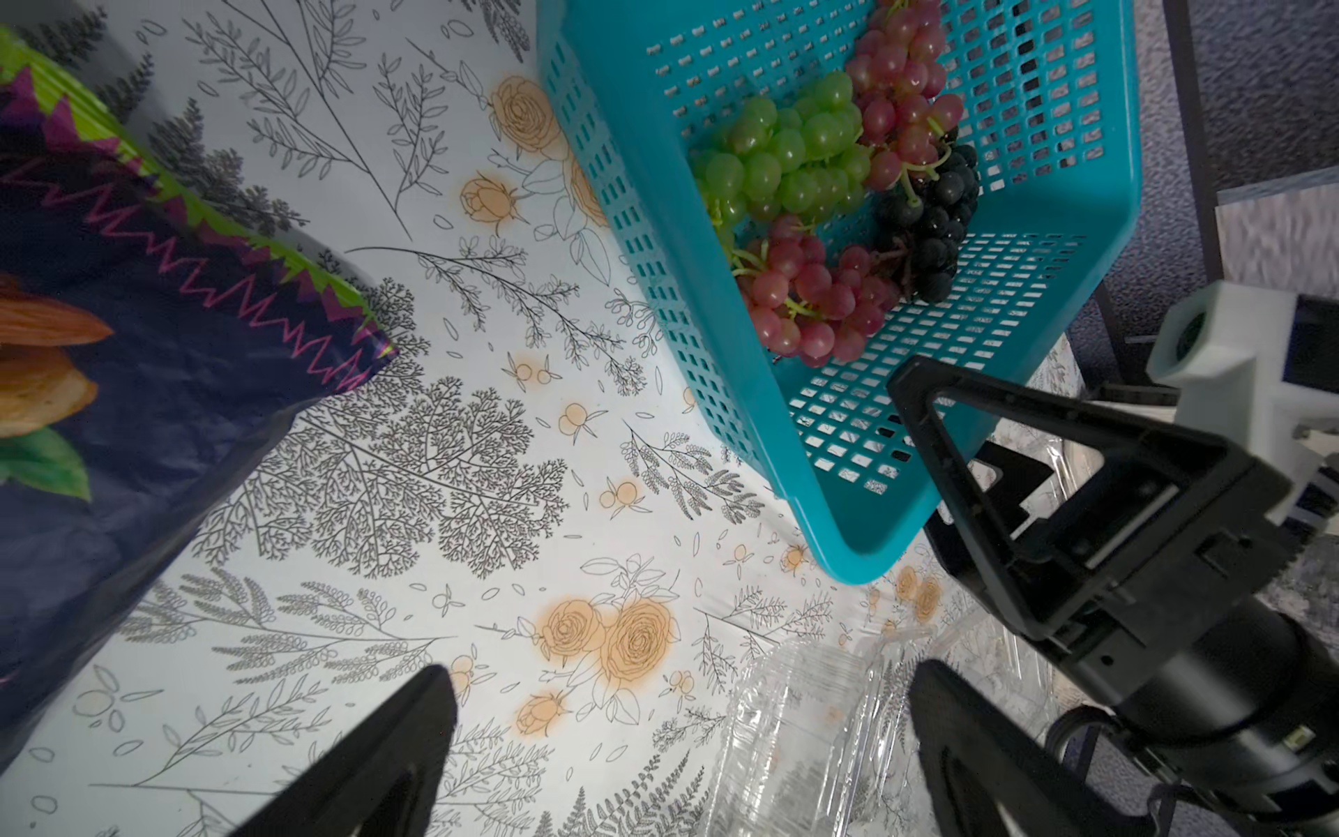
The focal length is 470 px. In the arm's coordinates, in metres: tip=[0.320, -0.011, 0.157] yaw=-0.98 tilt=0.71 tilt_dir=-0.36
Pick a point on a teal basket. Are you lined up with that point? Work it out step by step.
Teal basket: at (1053, 231)
Spot straight below the gripper: (498, 515)
Offset right in the image ≈ 0.347 m
Offset up in the image ≈ 0.149 m
Image right, in the arm's axes = (cos(yaw), sin(yaw)) = (cos(-0.98), sin(-0.98)) = (0.557, -0.830)
Image up, in the arm's axes = (-sin(yaw), cos(yaw)) = (0.830, 0.557)
Move = offset right · image right + offset up · image up = 0.347 · (0.557, -0.830) + 0.149 · (0.830, 0.557) = (0.317, -0.205) m
Goal = tip + move = (0.320, -0.011) + (0.317, -0.205) = (0.637, -0.216) m
Length of the move = √(0.317² + (-0.205)²) = 0.378 m
Lined up (within 0.02 m)? 0.378 ≥ 0.02, so no
